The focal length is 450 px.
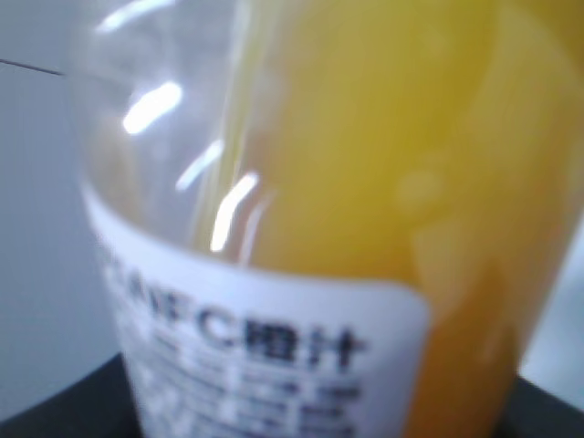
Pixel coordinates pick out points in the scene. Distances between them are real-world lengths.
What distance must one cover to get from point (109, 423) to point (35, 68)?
0.503m

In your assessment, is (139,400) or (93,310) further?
(93,310)

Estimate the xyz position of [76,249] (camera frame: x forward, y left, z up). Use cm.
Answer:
(41.5, 20.0, -4.0)

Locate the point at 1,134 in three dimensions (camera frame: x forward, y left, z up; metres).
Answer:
(0.436, 0.282, 0.069)

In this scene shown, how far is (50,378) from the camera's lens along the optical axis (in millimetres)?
375

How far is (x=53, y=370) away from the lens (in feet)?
1.237

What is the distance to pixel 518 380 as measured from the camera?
0.077 m

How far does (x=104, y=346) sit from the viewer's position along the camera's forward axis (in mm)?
390

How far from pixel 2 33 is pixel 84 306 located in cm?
30.1

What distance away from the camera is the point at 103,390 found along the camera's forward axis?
73mm

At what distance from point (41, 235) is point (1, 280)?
0.049 meters

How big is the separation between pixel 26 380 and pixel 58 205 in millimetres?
154

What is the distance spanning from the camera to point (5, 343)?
37.8 cm

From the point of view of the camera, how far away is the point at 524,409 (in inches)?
2.68

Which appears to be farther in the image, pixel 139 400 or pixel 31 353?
pixel 31 353

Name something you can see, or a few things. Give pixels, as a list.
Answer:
- bottle (366, 182)

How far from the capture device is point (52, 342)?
1.261 feet
